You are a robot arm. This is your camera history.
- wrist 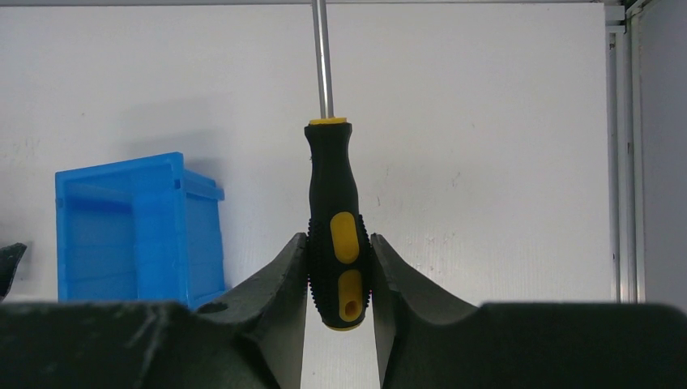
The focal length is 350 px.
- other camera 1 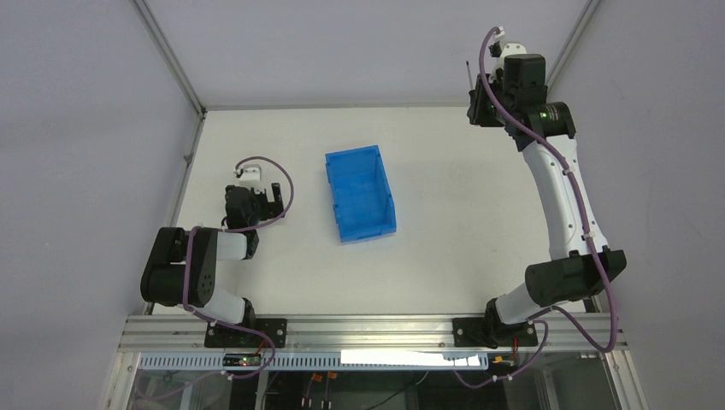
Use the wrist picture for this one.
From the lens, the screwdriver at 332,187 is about 128 millimeters away.
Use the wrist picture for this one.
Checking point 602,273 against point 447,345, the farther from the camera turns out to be point 602,273.
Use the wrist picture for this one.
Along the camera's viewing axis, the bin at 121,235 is 470 millimeters out.
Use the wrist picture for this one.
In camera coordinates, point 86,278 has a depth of 404 millimeters.
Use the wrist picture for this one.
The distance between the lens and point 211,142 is 499 millimeters.
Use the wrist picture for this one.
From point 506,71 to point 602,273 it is 286 millimeters.
